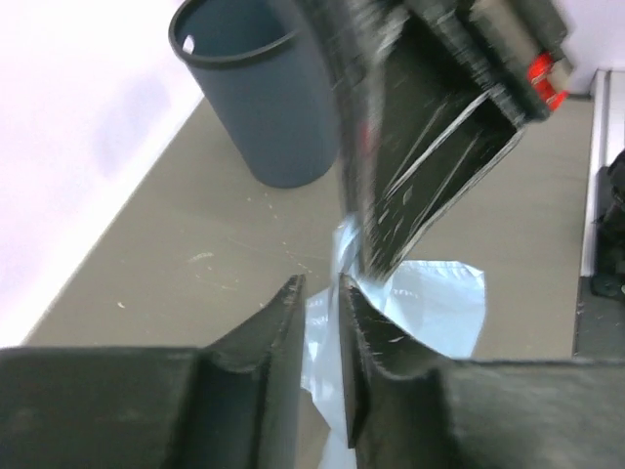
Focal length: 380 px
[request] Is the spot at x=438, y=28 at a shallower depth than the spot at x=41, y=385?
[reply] No
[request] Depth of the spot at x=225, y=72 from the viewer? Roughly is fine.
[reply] Roughly 42 cm
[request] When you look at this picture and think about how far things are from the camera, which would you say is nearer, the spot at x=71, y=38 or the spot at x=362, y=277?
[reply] The spot at x=362, y=277
